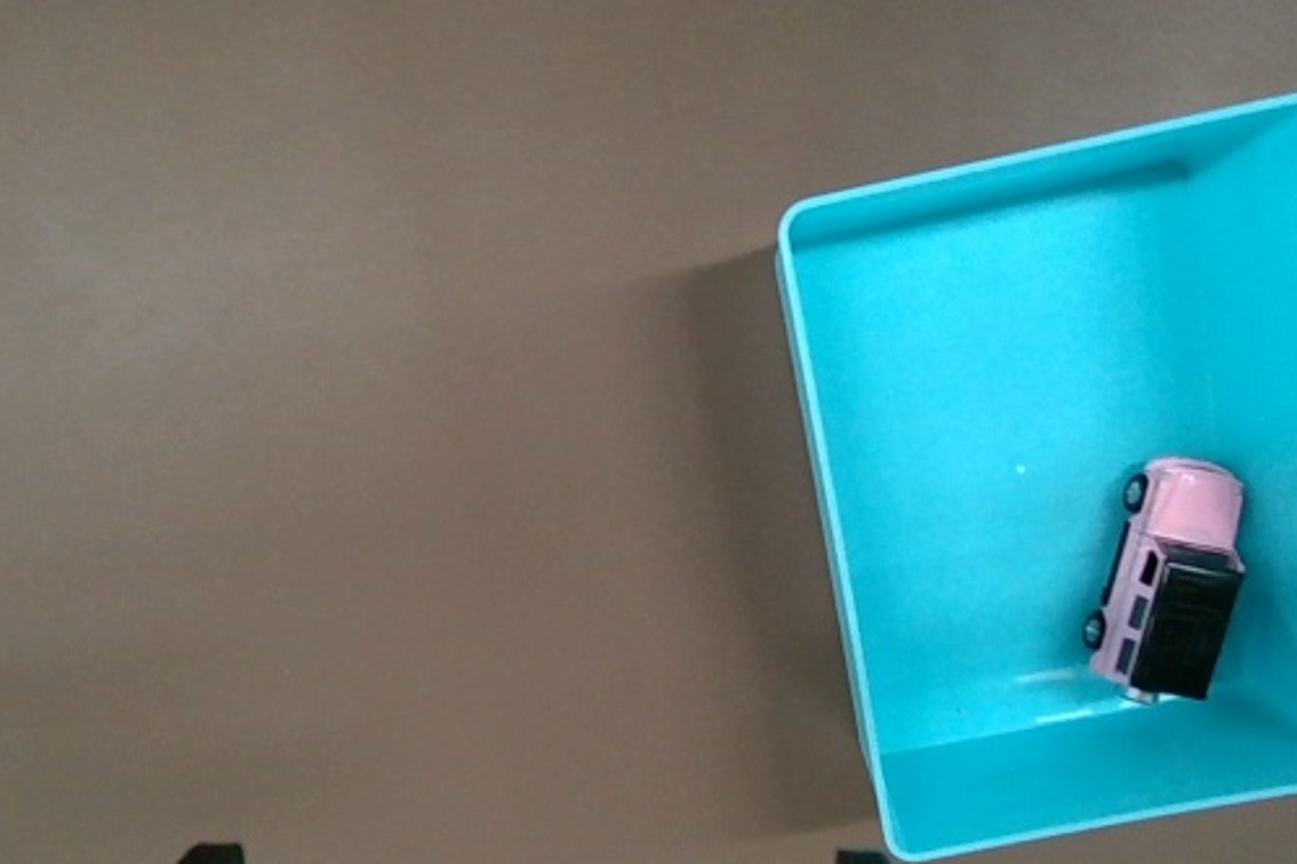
Q1. If a grasp were aimed at the exact centre of this view, on which side of the gripper would the pink jeep toy be, left or right?
A1. Right.

Q2. Pulling the pink jeep toy to centre it in the picture: is the trailing edge its left or right side?
A2. Right.

